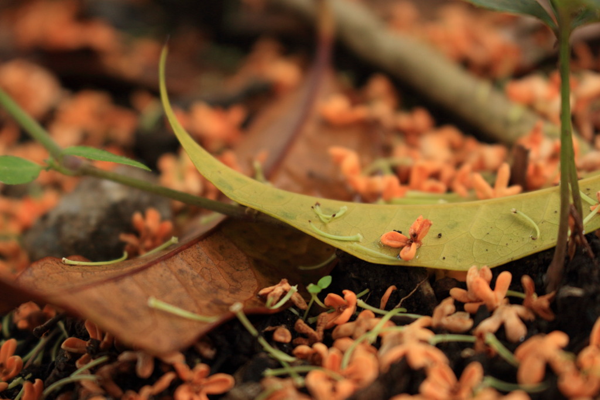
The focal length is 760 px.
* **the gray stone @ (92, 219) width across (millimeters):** 16
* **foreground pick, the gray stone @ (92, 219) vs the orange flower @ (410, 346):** orange flower
